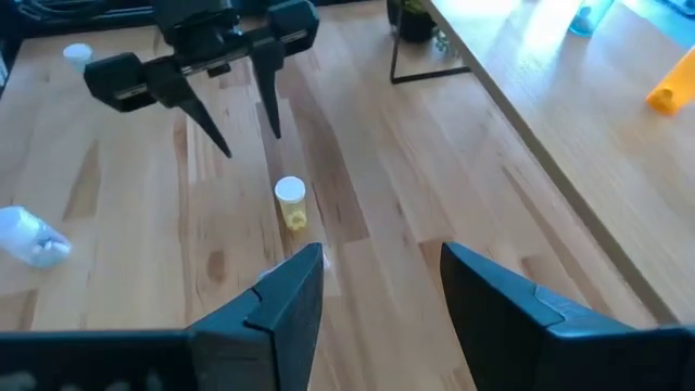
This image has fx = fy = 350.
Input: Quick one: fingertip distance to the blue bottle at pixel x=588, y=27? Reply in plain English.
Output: Straight-line range from the fingertips to the blue bottle at pixel x=588, y=27: 336 mm.
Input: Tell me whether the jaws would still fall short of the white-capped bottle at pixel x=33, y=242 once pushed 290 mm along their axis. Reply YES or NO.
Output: NO.
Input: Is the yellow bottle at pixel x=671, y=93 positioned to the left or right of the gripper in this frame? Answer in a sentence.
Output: In the photo, the yellow bottle at pixel x=671, y=93 is found to the right of the gripper.
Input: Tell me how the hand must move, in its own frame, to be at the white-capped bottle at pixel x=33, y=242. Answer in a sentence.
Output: The hand-frame displacement from the fingertips to the white-capped bottle at pixel x=33, y=242 is 288 mm left, 87 mm down and 170 mm forward.
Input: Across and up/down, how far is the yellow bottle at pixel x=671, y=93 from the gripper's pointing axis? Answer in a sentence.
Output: The sideways and vertical offset from the gripper's axis to the yellow bottle at pixel x=671, y=93 is 221 mm right and 36 mm up.
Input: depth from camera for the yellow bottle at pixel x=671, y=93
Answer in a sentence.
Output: In this image, the depth of the yellow bottle at pixel x=671, y=93 is roughly 256 mm.
